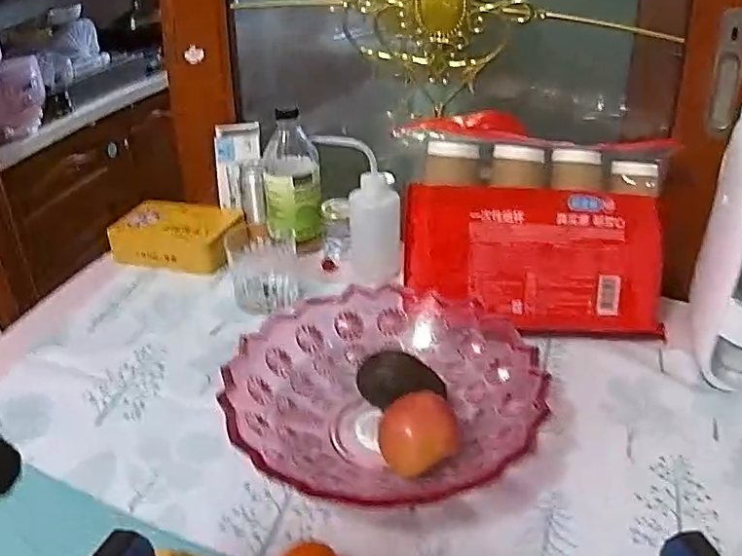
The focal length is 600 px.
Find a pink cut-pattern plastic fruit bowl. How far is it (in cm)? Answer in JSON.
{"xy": [298, 418], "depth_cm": 52.3}
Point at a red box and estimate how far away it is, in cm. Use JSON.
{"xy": [547, 259], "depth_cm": 59.5}
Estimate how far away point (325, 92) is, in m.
0.758
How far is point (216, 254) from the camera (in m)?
0.741
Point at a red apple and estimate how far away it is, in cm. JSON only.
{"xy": [417, 435], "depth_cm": 45.7}
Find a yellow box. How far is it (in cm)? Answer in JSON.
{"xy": [163, 233], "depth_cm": 74.1}
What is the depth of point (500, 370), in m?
0.540
